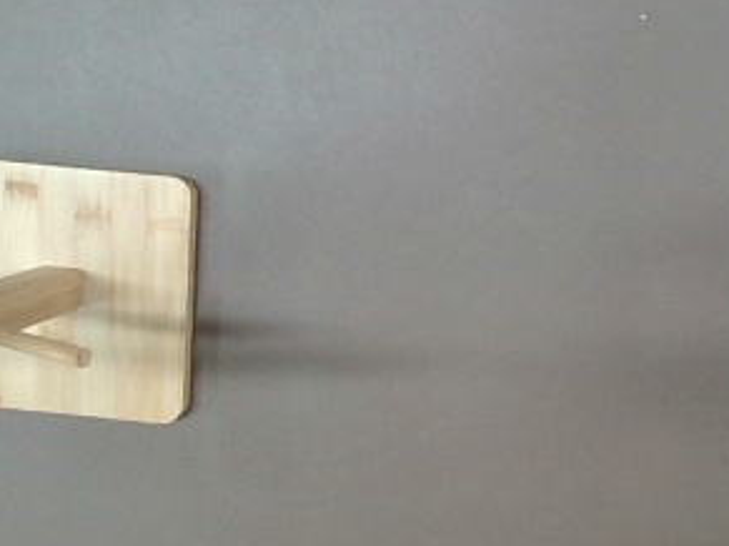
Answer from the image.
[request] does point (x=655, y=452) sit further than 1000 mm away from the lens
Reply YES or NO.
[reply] NO.
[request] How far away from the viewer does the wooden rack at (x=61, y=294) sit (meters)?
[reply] 0.631 m.
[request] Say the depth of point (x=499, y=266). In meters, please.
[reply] 0.613 m.
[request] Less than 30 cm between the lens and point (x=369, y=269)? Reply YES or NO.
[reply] NO.
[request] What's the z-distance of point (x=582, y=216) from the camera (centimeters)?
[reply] 59.9 cm.
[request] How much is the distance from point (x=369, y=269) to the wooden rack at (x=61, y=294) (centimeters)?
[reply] 18.8 cm.
